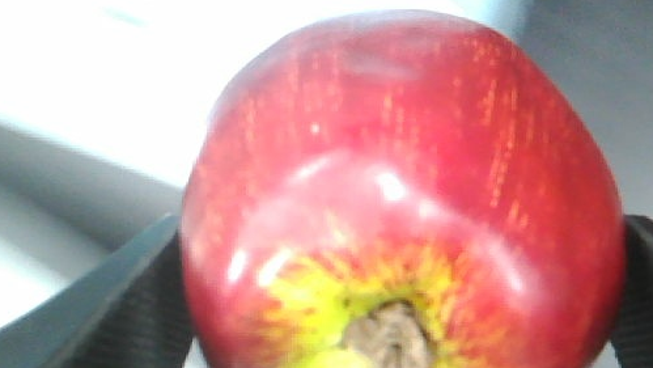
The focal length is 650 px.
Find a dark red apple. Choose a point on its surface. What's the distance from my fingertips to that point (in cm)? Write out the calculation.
Where the fingertips would meet: at (407, 264), depth ≈ 12.0 cm
Dark red apple: at (403, 223), depth ≈ 8.6 cm
Forward = object depth - fingertip depth = 8.6 - 12.0 = -3.4 cm
Right of the fingertips ≈ -0.1 cm
Down from the fingertips ≈ -1.4 cm
Total distance = sqrt(forward^2 + right^2 + down^2) = sqrt((-3.4)^2 + (-0.1)^2 + (-1.4)^2) = 3.7 cm
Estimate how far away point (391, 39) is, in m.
0.10
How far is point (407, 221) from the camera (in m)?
0.09
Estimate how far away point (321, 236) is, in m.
0.09
